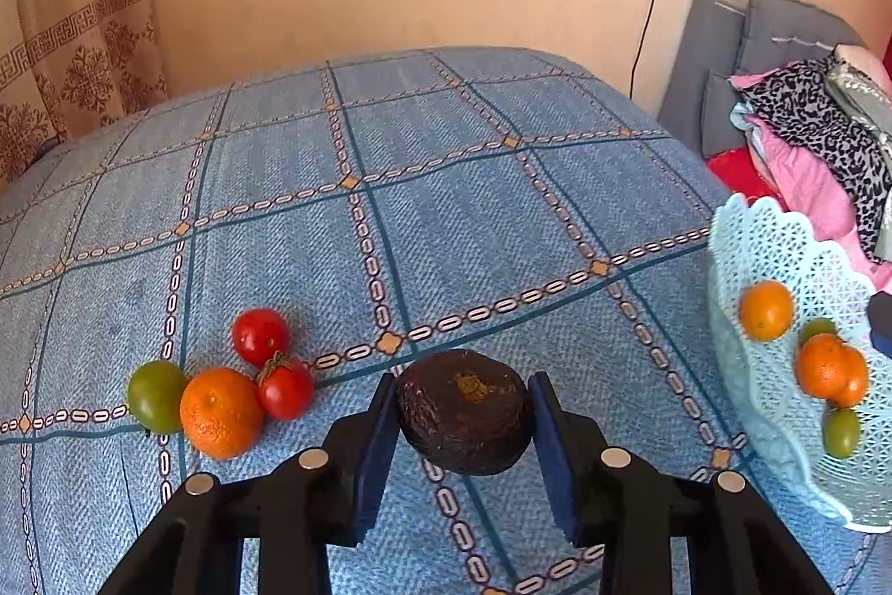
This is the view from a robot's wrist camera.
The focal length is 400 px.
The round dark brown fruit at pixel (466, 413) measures 3.8 centimetres across.
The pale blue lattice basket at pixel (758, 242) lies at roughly 21.1 centimetres from the camera.
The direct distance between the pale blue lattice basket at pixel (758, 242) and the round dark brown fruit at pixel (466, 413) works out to 23.3 centimetres.
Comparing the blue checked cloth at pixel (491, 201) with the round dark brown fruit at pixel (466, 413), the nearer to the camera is the round dark brown fruit.
